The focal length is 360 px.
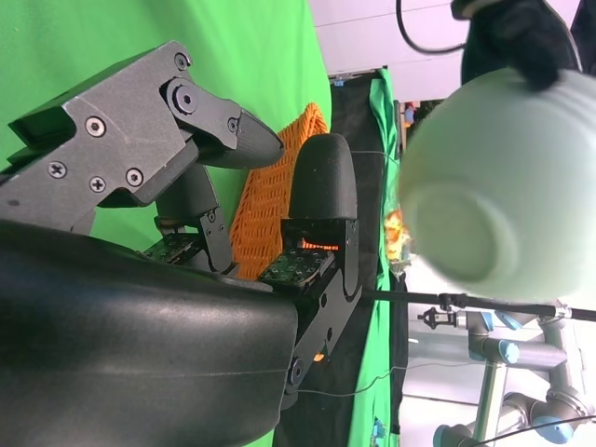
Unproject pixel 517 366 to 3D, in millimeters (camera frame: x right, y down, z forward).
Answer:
(884, 591, 1471)

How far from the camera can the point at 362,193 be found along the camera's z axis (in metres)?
1.047

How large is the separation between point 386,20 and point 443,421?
2308 millimetres

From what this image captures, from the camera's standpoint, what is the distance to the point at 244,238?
0.398 meters

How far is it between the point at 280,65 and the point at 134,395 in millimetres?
556

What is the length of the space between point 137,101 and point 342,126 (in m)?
1.142

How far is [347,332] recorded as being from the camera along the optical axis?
2.912 feet

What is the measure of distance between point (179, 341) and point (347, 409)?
847mm

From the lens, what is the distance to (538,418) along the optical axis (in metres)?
1.337

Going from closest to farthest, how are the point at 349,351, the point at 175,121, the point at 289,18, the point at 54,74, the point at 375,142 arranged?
1. the point at 175,121
2. the point at 54,74
3. the point at 289,18
4. the point at 349,351
5. the point at 375,142

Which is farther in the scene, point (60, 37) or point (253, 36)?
point (253, 36)

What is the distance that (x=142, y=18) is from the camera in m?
0.278

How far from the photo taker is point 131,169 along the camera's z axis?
89 mm

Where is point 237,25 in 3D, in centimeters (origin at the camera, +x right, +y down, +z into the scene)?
(-7.6, -23.4, 42.6)

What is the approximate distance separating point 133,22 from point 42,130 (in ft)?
0.775

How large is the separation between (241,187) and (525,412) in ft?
5.009

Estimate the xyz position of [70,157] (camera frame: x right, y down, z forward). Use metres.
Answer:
(-0.050, -0.014, 0.077)

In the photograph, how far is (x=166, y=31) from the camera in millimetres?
305

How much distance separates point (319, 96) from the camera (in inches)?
29.74

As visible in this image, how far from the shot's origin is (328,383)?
2.777 feet

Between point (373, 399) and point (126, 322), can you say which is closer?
point (126, 322)

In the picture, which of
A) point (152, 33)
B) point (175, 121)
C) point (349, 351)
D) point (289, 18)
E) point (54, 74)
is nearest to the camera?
point (175, 121)

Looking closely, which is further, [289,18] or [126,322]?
[289,18]
